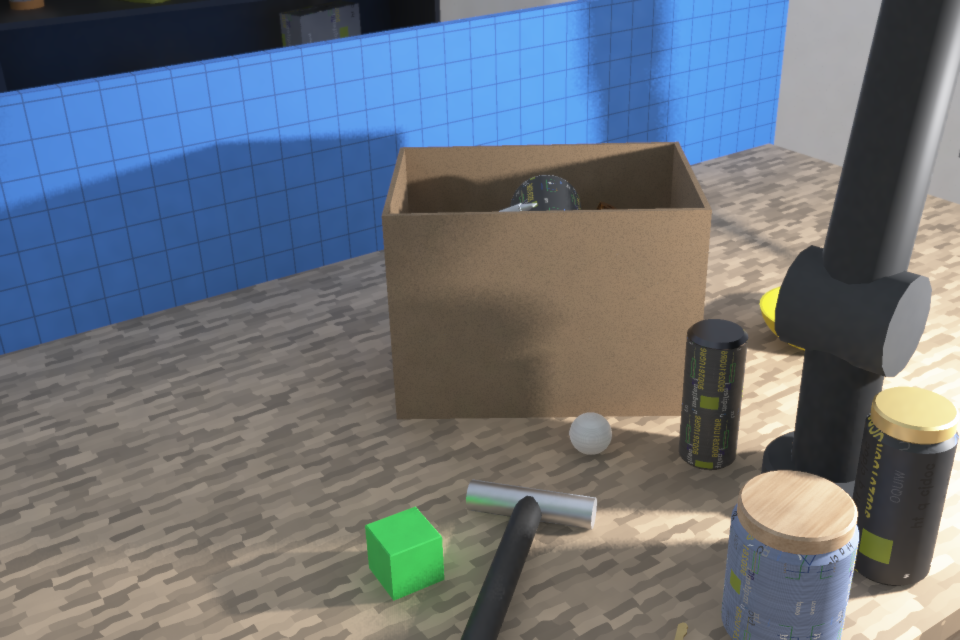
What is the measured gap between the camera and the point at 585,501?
0.887m

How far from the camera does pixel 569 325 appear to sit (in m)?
1.005

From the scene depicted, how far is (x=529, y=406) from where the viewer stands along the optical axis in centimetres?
104.8

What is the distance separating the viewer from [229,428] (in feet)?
3.448

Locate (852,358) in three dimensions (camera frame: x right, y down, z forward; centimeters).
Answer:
(29.2, 3.0, 82.2)

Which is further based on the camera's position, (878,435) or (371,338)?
(371,338)

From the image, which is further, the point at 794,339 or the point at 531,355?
the point at 531,355

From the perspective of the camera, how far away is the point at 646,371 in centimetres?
102.7

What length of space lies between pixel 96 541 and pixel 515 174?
561 millimetres

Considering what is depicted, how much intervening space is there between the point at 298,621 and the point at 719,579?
0.333m

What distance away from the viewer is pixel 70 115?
3.759 feet

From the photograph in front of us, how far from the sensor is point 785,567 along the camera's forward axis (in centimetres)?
70.9

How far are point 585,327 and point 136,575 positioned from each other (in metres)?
0.457

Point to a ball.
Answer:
(590, 433)

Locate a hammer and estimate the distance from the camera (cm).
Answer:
(516,542), 84.4 cm

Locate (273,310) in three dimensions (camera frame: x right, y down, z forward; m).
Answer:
(-0.253, -0.012, 1.284)

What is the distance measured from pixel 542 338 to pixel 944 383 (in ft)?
1.421

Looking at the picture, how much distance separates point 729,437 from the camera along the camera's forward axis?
3.114 ft

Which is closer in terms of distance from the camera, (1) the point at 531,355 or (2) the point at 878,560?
(2) the point at 878,560
